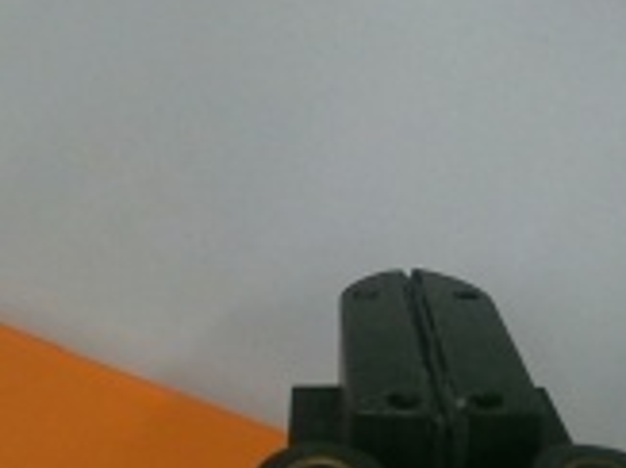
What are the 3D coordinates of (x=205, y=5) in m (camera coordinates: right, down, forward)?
(-0.019, -0.039, 0.148)

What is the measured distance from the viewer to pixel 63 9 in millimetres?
150

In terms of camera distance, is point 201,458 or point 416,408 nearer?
point 416,408

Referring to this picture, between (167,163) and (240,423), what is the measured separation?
48mm

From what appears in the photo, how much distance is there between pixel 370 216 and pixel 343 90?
0.023 metres

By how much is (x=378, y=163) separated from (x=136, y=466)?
0.059 m

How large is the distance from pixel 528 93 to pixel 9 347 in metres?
0.087

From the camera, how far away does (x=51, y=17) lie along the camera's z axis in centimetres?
15.0

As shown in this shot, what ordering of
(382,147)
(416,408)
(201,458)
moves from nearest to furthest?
(416,408)
(201,458)
(382,147)

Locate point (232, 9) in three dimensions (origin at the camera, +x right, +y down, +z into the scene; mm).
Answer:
(-14, -38, 147)

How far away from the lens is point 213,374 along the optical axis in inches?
4.75

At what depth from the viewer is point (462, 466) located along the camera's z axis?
0.068m

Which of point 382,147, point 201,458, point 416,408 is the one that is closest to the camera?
point 416,408

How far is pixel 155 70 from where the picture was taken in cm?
14.3

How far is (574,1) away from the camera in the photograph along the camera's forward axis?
14.1cm

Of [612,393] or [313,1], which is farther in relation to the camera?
[313,1]

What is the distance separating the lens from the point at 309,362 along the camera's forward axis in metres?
0.120

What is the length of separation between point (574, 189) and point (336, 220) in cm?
3.7

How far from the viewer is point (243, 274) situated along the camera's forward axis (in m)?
0.127

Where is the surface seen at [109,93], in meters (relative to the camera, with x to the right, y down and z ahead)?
(-0.034, -0.023, 0.142)

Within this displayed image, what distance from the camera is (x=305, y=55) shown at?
0.142 meters

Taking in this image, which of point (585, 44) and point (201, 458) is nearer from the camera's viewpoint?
point (201, 458)

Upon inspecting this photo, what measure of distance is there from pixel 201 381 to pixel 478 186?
51mm
